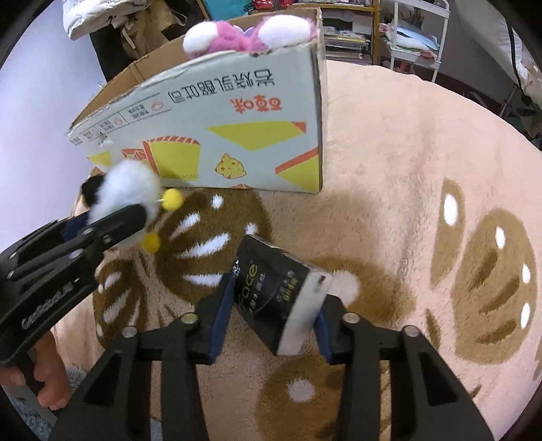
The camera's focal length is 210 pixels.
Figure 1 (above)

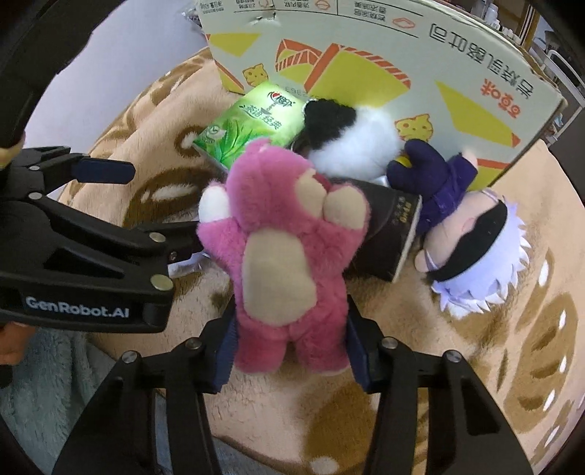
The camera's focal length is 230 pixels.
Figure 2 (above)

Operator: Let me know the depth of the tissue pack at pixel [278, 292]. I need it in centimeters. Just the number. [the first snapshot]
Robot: 9.3
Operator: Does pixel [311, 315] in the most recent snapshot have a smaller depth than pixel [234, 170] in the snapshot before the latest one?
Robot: Yes
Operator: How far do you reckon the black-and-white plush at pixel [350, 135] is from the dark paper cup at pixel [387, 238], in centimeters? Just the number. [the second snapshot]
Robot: 6.0
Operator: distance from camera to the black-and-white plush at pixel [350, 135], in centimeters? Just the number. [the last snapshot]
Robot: 11.2
